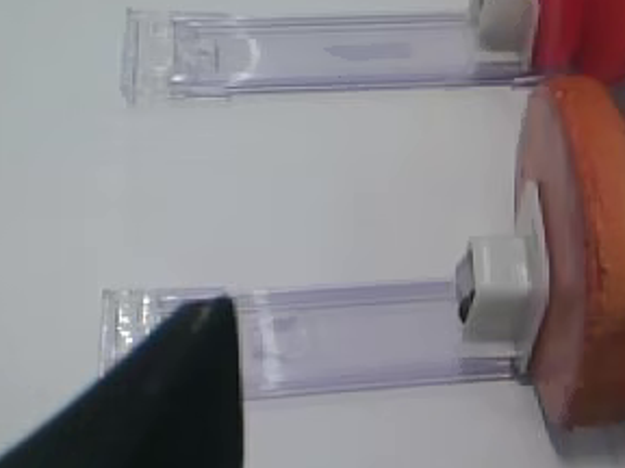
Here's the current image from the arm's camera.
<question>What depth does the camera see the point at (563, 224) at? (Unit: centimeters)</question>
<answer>I'd estimate 26.9 cm.</answer>
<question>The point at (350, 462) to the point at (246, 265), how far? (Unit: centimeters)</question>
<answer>roughly 7.2 cm</answer>
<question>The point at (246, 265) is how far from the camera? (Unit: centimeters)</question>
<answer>Approximately 35.5 cm.</answer>
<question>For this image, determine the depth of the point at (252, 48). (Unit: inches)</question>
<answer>Close to 15.7 in.</answer>
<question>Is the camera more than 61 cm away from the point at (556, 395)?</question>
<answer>no</answer>
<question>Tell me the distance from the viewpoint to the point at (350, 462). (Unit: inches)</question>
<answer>The point at (350, 462) sits about 12.7 in away.</answer>
